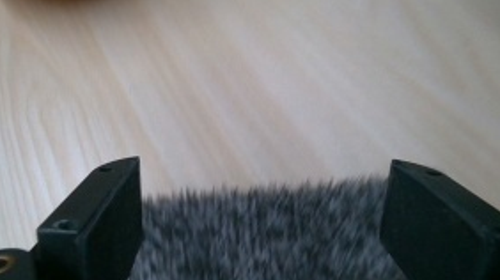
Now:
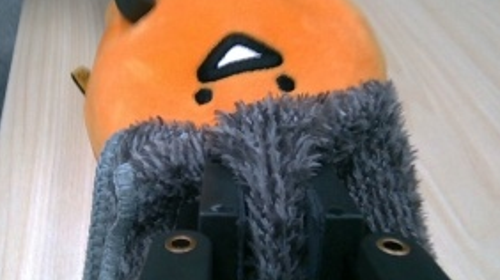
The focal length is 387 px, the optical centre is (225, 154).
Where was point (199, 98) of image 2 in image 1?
out of view
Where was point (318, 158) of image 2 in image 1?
out of view
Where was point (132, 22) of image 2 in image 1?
out of view
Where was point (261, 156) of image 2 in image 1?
out of view
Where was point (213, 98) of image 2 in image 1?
out of view
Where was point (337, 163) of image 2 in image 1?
out of view
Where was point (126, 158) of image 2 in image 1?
out of view
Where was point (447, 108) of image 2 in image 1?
out of view
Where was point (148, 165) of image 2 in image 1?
out of view
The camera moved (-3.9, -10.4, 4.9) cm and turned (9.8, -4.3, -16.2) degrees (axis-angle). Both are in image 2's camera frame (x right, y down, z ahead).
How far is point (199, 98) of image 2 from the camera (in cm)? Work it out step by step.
Match in image 1: out of view, so can't triangulate
Depth ≈ 11.9 cm
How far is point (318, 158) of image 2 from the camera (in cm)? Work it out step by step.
Match in image 1: out of view, so can't triangulate
Depth ≈ 8.5 cm
